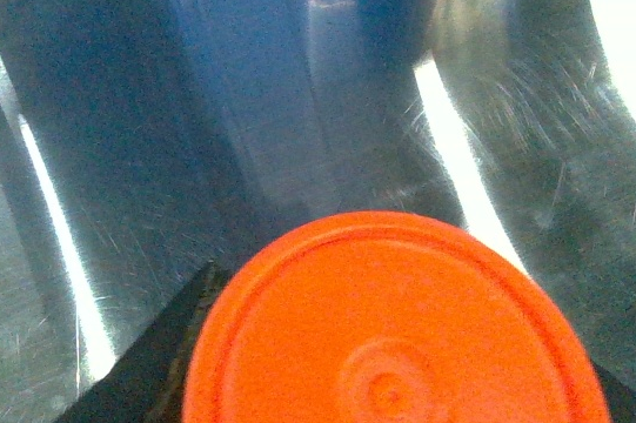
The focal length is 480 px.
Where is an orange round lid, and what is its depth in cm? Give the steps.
Pixel: (375, 327)
Edges: (203, 327), (569, 327)
Span in pixels = 569 − 203 = 366 px
Actual span ≈ 4.9 cm
Depth = focal length × actual span ÷ span in pixels = 480 × 4.9 ÷ 366 = 6.4 cm
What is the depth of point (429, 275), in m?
0.07
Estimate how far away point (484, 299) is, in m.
0.07
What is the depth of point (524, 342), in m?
0.06
